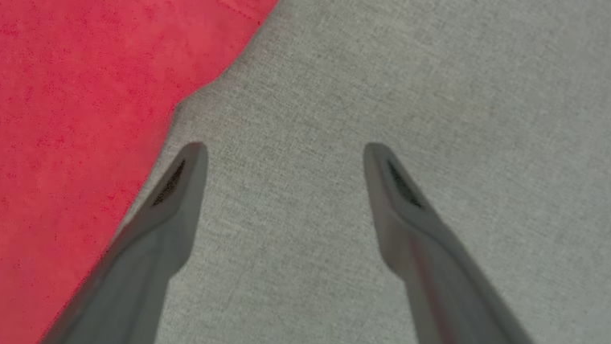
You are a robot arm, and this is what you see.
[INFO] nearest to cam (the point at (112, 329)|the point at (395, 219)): point at (112, 329)
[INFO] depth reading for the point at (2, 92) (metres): 0.158
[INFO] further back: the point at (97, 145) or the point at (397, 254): point at (97, 145)
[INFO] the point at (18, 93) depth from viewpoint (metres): 0.159
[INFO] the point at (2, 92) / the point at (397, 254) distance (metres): 0.175
